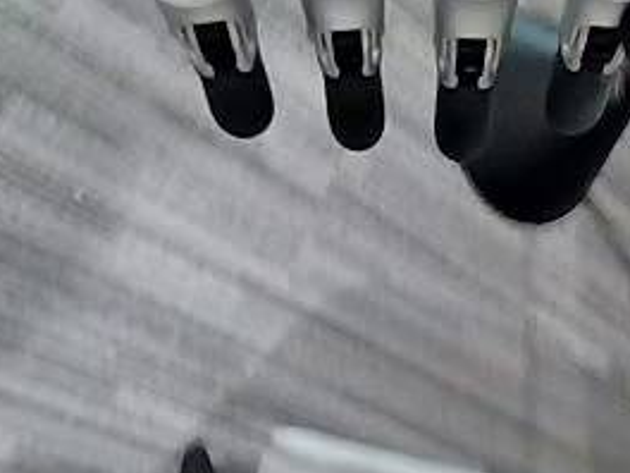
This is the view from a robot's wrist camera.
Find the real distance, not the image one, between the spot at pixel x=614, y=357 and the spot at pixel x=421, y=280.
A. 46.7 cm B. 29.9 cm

B.

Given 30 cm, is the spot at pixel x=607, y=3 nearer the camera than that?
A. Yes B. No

A.

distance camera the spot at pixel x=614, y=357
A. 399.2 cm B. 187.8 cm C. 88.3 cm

C.

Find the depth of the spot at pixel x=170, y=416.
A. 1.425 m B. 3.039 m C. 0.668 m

C.

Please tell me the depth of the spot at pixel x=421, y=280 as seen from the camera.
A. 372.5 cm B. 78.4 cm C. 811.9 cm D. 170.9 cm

B.

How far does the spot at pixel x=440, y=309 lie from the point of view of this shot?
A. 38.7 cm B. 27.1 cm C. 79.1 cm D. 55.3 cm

C.

